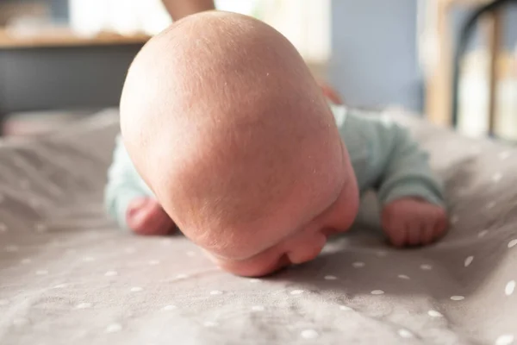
is the baby clothing at pixel (363, 146) nearer to camera compared to the baby at pixel (256, 151)
(yes/no)
=> No.
is the spot at (445, 260) nearer to camera compared to the spot at (247, 69)
(yes/no)
=> No.
Along the viewing direction, how far away is the spot at (260, 216)? In cm, please.
=> 47.0
